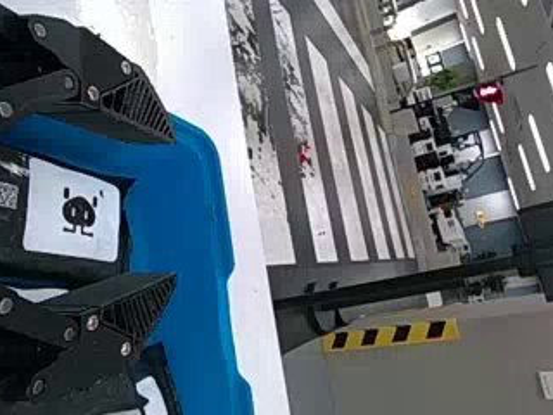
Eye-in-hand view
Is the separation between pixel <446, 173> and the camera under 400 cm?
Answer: No.
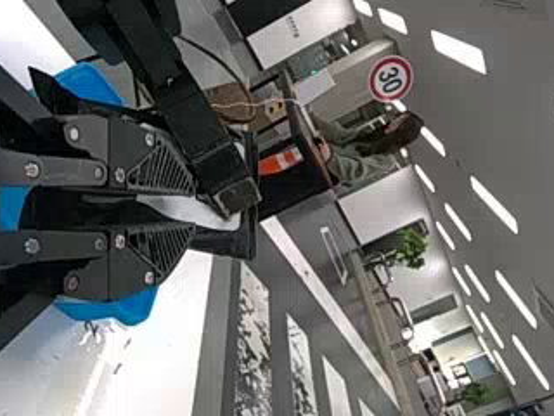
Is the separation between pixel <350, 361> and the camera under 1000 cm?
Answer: Yes.
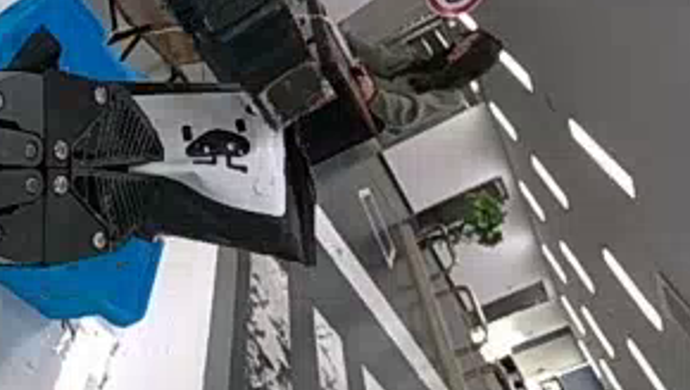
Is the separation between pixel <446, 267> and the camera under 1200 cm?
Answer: Yes.
